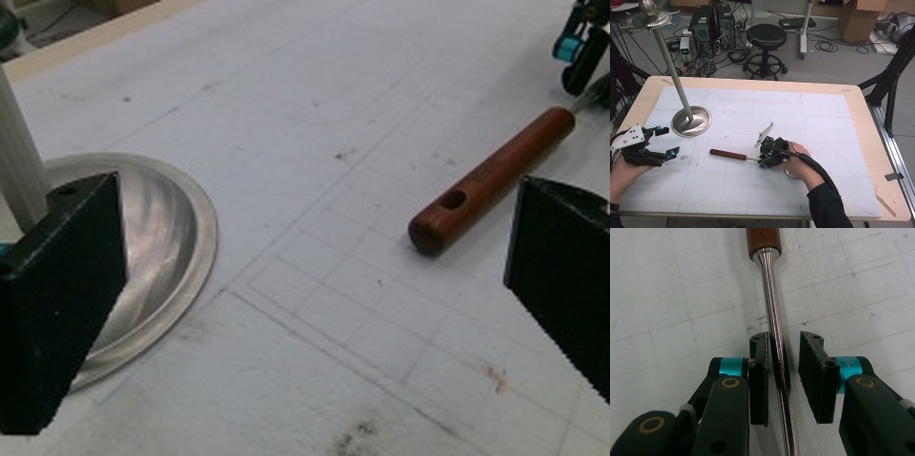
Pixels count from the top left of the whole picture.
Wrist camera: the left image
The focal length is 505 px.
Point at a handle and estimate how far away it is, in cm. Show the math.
Pixel: (496, 179)
Edges: (481, 165), (505, 193)
Apparent size = sqrt((505 - 481)**2 + (193 - 165)**2) = 37 px
Physical size ~ 1.7 cm
Depth = focal length * physical size / apparent size = 505 * 1.7 / 37 = 23.2 cm
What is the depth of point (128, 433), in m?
0.166
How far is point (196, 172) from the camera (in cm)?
27.5
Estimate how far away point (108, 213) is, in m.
0.098
